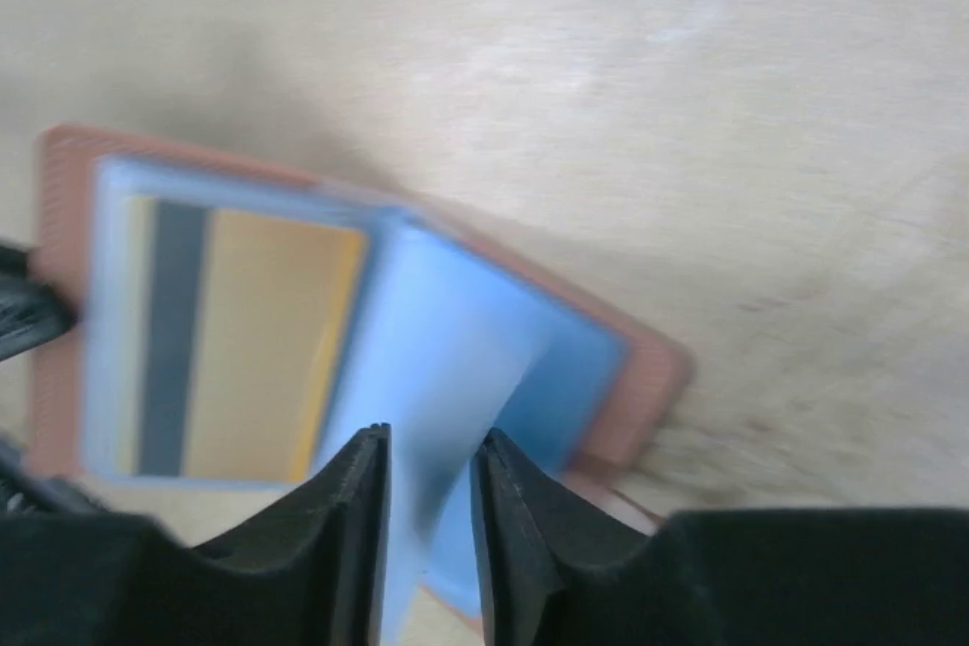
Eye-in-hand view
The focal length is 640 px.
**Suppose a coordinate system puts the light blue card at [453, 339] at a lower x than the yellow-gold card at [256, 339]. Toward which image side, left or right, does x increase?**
Left.

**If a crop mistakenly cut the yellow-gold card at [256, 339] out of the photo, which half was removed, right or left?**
Left.

